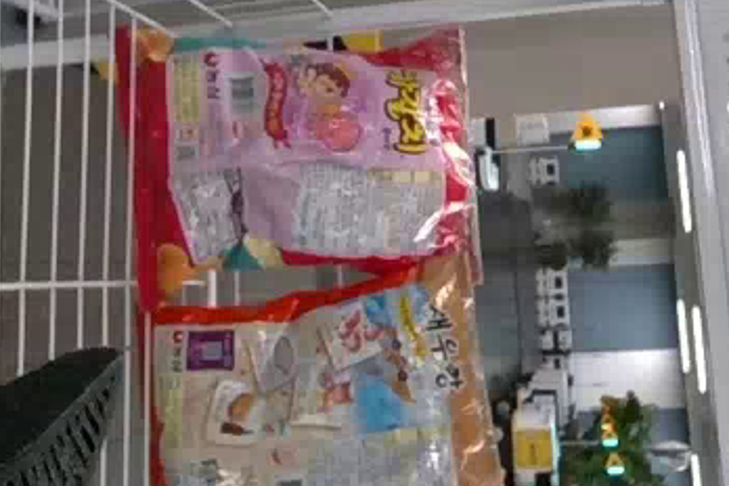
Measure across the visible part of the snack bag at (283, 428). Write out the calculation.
Physical size ≈ 20.0 cm
Opposite edges: (154, 451), (484, 393)
Size in pixels = √((484 − 154)² + (451 − 393)²) = 335 px
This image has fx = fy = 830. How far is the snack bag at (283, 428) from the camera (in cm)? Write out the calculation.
Depth = focal length × physical size / size in pixels = 830 × 20.0 / 335 = 49.6 cm
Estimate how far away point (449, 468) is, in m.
0.497
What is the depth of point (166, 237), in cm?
48.4
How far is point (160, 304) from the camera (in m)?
0.486
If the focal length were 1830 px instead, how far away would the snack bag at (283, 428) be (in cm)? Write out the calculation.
Depth = focal length × physical size / size in pixels = 1830 × 20.0 / 335 = 109.3 cm
